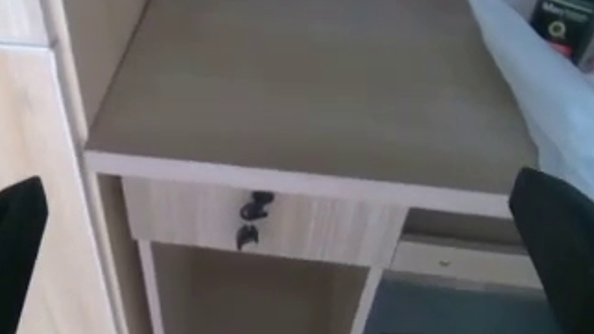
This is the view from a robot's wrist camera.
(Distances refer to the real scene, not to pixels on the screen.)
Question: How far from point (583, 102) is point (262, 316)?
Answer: Best guess: 62.4 centimeters.

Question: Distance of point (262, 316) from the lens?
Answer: Estimated at 98.9 centimeters.

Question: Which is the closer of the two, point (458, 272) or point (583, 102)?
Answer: That would be point (583, 102).

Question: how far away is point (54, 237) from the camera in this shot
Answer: Around 59.3 centimeters.

